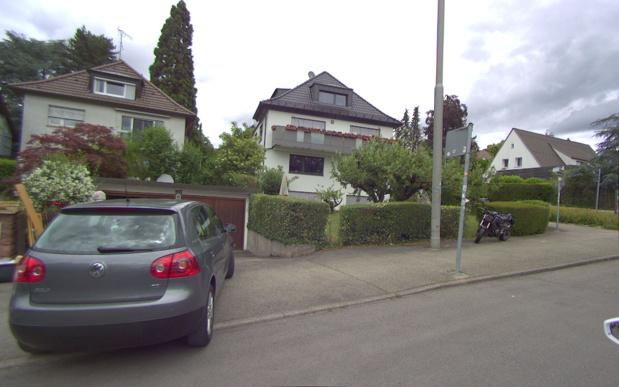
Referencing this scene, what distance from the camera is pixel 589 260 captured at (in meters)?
8.11

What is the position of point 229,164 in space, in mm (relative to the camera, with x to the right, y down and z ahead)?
(-4400, -1576, 16894)

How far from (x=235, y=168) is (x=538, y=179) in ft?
120

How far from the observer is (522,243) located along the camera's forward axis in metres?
9.91

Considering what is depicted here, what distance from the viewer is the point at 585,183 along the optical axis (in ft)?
102

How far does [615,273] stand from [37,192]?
13.9 meters

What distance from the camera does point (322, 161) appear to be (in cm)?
2518

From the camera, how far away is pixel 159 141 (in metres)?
16.8

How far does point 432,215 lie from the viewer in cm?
918

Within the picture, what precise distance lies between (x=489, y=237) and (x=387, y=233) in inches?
162

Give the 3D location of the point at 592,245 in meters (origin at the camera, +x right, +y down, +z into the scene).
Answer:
(8.71, 1.49, 9.86)

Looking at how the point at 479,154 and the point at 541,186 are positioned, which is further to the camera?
the point at 479,154

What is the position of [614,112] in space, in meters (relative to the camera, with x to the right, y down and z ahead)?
(30.46, -8.11, 31.99)

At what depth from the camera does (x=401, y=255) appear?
762cm

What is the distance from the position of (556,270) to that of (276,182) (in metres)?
16.0

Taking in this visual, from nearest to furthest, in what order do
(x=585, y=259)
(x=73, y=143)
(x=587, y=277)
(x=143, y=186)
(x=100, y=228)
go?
(x=100, y=228) < (x=587, y=277) < (x=585, y=259) < (x=143, y=186) < (x=73, y=143)

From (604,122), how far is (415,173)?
31998 mm

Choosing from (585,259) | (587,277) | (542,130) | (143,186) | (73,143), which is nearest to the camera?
(587,277)

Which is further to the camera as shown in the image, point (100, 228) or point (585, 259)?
point (585, 259)

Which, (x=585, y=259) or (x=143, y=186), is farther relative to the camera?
(x=143, y=186)

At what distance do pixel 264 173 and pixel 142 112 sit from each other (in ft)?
34.7

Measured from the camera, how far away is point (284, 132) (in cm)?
2276

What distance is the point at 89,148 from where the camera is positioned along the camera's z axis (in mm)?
13586
